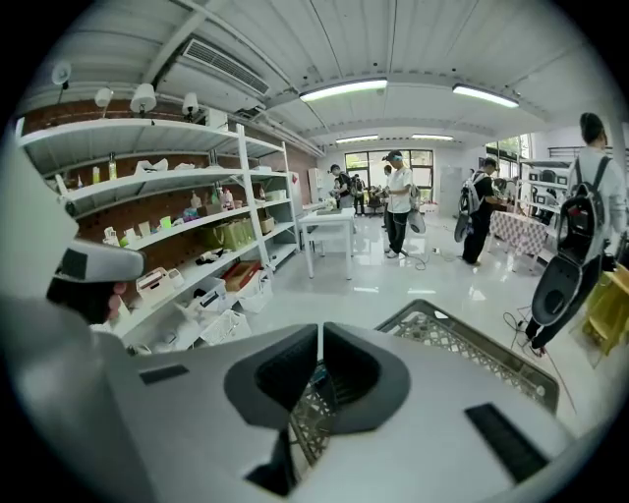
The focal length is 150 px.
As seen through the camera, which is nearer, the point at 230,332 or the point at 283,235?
the point at 230,332

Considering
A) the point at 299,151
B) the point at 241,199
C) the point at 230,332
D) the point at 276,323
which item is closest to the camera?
the point at 230,332

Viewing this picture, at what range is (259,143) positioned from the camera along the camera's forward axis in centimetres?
166.7

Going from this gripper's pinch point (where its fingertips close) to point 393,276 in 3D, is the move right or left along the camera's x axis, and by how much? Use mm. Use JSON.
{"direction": "right", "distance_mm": 977}

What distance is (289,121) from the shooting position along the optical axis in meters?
2.939

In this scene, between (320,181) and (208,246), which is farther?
(320,181)

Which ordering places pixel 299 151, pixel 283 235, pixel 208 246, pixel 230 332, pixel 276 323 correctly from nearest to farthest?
pixel 230 332 → pixel 276 323 → pixel 208 246 → pixel 283 235 → pixel 299 151

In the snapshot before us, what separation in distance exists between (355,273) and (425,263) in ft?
3.600

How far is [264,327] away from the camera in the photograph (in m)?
1.260

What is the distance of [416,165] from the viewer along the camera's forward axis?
4619mm

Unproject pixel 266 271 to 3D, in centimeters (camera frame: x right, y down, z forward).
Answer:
(-68.3, 27.8, 189.5)

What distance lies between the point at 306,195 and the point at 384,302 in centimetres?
436.6

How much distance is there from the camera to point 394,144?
453.6 centimetres

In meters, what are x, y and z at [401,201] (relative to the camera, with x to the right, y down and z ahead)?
(1.182, -0.696, 1.903)

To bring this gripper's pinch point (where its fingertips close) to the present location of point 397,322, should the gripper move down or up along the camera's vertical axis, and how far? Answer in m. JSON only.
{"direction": "down", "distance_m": 0.194}

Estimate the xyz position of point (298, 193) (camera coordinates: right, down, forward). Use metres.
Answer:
(-0.402, -1.150, 2.833)

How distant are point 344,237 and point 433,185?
216.70 inches

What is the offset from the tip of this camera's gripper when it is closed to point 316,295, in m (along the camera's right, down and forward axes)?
(-0.010, 0.456, 1.546)

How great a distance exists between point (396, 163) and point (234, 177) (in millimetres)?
2122

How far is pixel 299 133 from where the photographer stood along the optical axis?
379.3 centimetres

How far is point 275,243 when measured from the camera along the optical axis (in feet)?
9.734

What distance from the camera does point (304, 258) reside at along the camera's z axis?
2.586 m

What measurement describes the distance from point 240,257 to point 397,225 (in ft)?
8.026

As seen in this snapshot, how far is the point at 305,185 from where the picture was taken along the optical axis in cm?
474.7

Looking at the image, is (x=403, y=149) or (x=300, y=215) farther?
(x=403, y=149)

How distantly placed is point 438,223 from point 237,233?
16.591 feet

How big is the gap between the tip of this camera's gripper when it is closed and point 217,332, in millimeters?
1430
